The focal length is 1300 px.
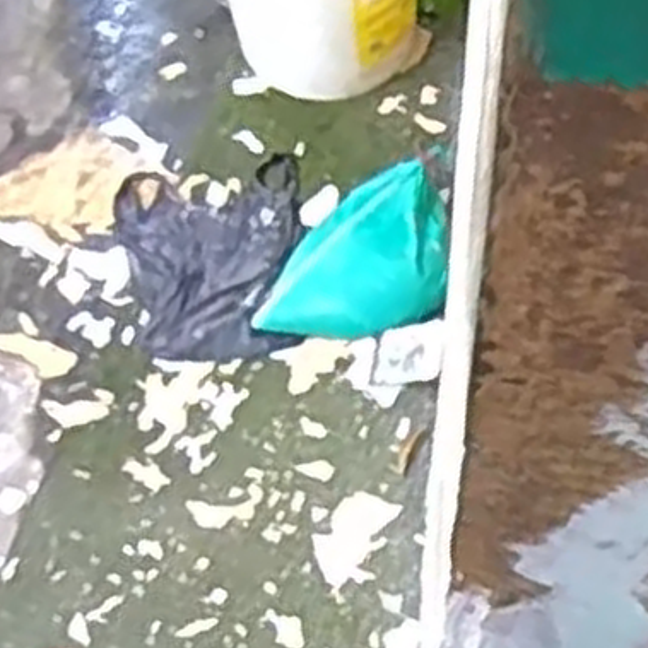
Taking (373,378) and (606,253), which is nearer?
(606,253)

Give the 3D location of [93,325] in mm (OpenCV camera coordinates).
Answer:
(-304, 2, 1786)

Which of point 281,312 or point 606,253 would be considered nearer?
point 606,253

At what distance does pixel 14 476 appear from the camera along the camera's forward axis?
5.491 feet

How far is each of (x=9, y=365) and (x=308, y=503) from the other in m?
0.45

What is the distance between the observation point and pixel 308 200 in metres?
1.88

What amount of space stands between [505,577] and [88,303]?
3.841 ft

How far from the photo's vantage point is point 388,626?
1.50 meters

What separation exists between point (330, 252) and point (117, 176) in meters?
0.39

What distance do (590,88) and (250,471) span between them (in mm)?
1276

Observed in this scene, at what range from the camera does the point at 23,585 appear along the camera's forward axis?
1581 mm

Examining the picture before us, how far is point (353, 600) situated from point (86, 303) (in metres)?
0.57

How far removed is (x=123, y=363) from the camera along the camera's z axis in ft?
5.75

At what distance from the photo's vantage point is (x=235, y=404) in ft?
5.54

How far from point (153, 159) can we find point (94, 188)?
0.09m

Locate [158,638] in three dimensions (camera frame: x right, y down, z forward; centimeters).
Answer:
(-18.7, 35.9, 152.2)

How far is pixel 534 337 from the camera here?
0.52 meters

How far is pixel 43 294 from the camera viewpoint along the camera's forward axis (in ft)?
5.98

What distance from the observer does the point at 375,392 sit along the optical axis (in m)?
1.66

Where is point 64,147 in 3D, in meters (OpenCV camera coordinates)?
(-0.376, -0.258, 1.964)
